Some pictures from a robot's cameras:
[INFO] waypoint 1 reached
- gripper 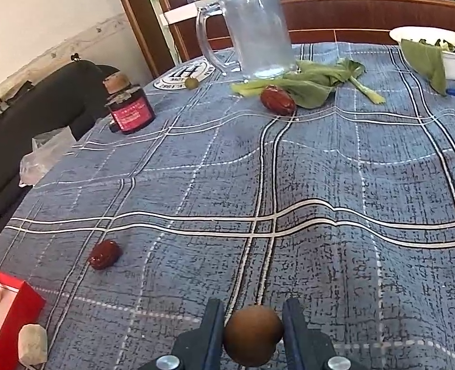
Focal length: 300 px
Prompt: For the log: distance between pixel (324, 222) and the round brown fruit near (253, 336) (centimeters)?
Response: 9

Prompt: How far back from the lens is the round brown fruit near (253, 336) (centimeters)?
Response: 10

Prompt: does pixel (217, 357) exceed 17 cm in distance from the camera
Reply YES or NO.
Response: NO

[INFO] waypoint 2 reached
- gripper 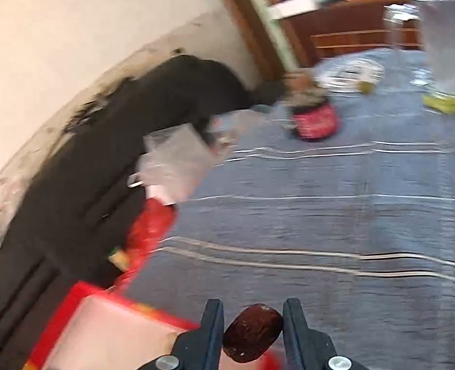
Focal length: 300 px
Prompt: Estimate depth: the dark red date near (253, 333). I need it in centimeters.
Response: 11

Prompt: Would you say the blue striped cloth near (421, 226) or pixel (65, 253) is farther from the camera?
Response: pixel (65, 253)

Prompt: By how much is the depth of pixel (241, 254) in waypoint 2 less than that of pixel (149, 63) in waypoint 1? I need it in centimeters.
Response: 114

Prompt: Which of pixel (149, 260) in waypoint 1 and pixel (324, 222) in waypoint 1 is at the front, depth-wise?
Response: pixel (324, 222) in waypoint 1

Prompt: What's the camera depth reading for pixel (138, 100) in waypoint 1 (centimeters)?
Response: 40

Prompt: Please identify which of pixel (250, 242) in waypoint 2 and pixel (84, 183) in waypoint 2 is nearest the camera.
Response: pixel (250, 242) in waypoint 2

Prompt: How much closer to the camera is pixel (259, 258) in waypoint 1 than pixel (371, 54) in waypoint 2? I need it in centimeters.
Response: 30

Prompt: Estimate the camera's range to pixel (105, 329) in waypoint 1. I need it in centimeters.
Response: 17

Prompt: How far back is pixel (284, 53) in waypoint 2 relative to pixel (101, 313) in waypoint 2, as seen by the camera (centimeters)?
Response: 109

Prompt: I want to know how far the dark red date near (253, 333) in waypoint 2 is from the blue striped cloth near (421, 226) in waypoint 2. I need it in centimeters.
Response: 17

